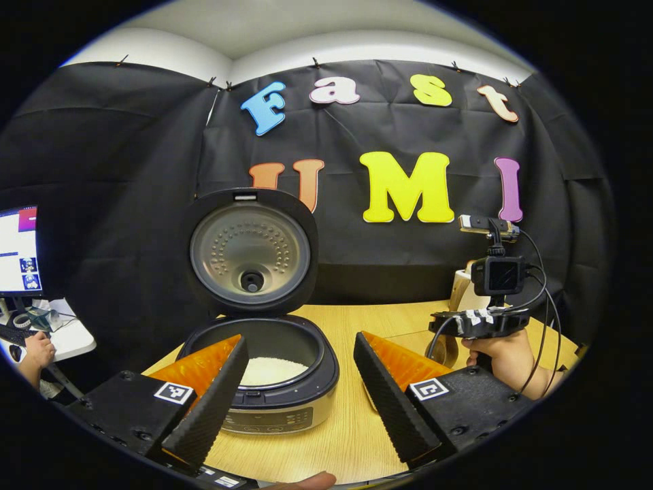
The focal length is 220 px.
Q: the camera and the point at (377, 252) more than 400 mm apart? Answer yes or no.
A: Yes.
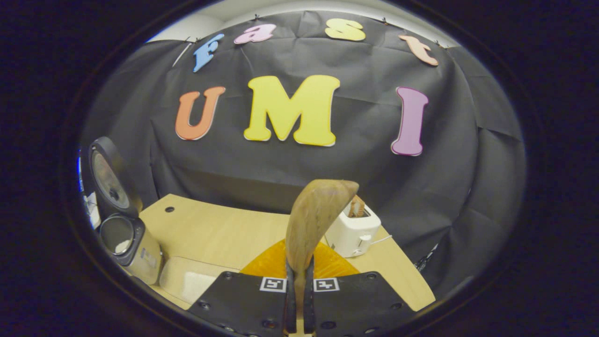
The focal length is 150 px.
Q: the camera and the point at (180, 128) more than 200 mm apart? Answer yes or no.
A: Yes.
